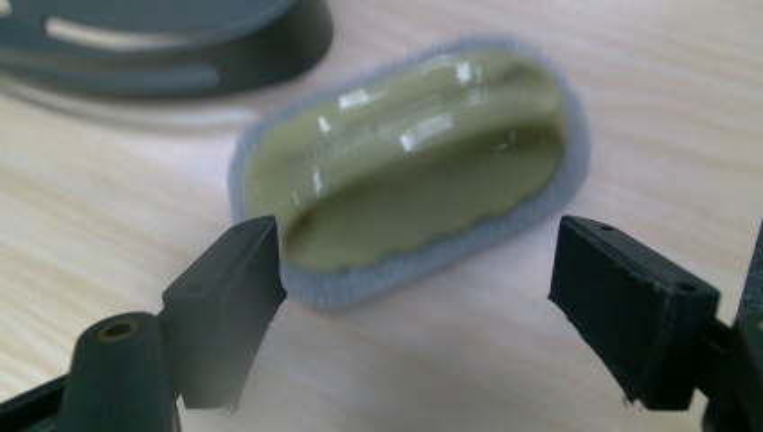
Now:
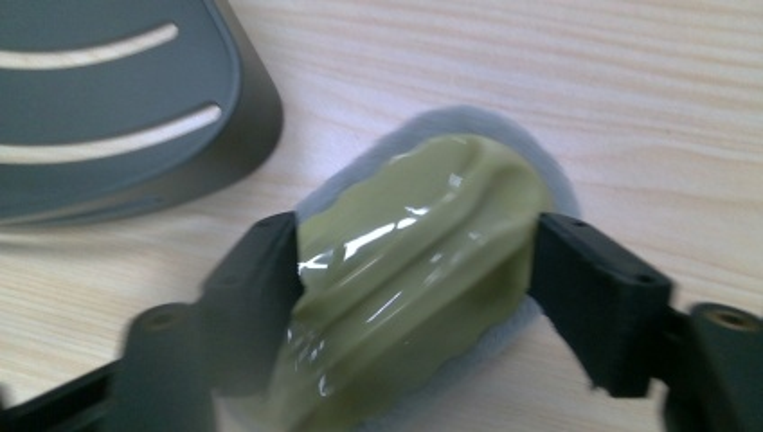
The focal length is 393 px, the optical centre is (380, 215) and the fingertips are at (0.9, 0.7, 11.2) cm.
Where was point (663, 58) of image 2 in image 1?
[675, 33]
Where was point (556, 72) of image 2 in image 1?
[578, 33]
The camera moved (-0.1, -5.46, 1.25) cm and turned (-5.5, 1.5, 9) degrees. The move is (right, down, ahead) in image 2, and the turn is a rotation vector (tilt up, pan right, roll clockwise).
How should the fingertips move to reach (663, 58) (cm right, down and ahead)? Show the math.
Match in image 1: (675, 33)
Lens distortion: small
Without the rotation = (675, 33) rotated by (5.5, -1.5, -9) degrees = (639, -57)
Parallax in y = -57 - 58 = -115 px
Pixels from centre = -57 - 215 = -272 px
Depth = (focal length × move down - pixels from centre × move ahead) / parallax = (393 × (-5.46) - (-272) × 1.25) / (-115) = (-2145.78 - (-340)) / (-115) = -1805.78 / (-115) = 15.7 cm
Right of the camera ≈ 11.4 cm
Down from the camera ≈ -6.4 cm
From the fingertips = (right, down, depth) - fingertips = (11.4, -6.4, 15.7) - (0.9, 0.7, 11.2) = (10.5, -7.1, 4.5) cm
Between the fingers? no
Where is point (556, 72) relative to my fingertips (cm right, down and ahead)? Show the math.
Match in image 1: (578, 33)
Lens distortion: small
Without the rotation = (578, 33) rotated by (5.5, -1.5, -9) degrees = (541, -42)
Parallax in y = -42 - 72 = -114 px
Pixels from centre = -42 - 215 = -257 px
Depth = (focal length × move down - pixels from centre × move ahead) / parallax = (393 × (-5.46) - (-257) × 1.25) / (-114) = (-2145.78 - (-321.25)) / (-114) = -1824.53 / (-114) = 16.0 cm
Right of the camera = (x - centre x) × depth / focal length = (556 - 380) × 16.0 / 393 = 7.2 cm
Down from the camera = (y - centre y) × depth / focal length = (72 - 215) × 16.0 / 393 = -5.8 cm
From the fingertips = (right, down, depth) - fingertips = (7.2, -5.8, 16.0) - (0.9, 0.7, 11.2) = (6.3, -6.5, 4.8) cm
Between the fingers? no
